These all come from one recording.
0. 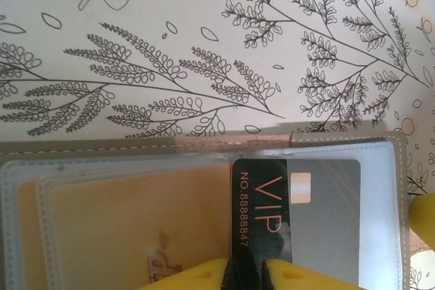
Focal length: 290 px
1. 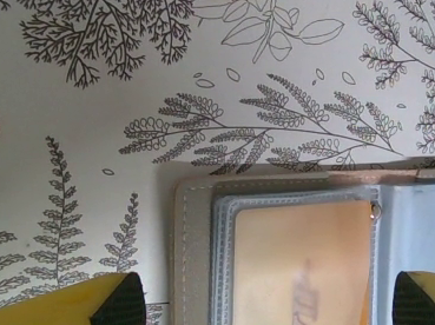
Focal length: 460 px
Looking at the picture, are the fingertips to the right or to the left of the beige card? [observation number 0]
right
